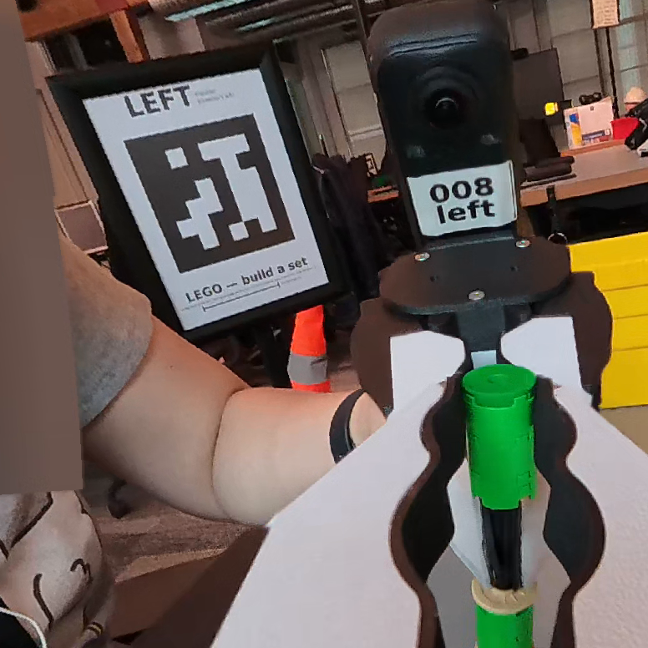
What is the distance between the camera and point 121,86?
2.860 feet

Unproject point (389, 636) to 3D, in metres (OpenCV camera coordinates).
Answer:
(0.007, 0.036, 0.074)

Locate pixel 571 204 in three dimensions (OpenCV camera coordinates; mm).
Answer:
(627, -306, 1673)

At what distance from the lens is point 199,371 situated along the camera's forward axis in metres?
0.467

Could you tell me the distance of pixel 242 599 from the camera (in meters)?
0.084

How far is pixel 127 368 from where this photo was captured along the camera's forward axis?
17.29 inches

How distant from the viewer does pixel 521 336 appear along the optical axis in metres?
0.217

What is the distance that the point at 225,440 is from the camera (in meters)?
0.451

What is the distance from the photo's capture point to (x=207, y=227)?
36.09 inches

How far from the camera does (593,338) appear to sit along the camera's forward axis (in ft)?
0.675

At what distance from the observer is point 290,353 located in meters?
1.440

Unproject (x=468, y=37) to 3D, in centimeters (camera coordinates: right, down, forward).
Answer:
(4.6, -8.6, 21.9)
